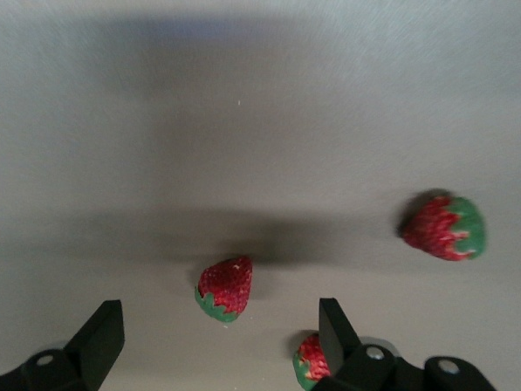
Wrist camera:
- forward distance from the gripper tips along the tool axis to the small red strawberry at 308,360: 4 cm
- the small red strawberry at 308,360 sideways correction: 5 cm right
